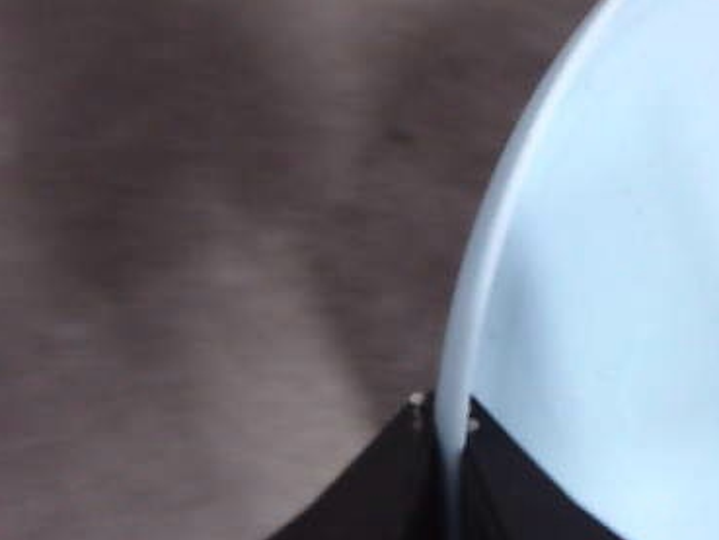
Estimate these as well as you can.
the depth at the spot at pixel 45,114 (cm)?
22.3 centimeters

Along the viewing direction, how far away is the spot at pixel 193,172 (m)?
0.224 meters

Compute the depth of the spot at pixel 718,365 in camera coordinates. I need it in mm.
172 millimeters

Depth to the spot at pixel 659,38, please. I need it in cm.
15.6 centimeters

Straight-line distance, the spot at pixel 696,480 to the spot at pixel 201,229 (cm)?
12.8 centimeters

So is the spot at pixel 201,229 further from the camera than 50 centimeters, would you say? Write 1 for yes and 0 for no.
0

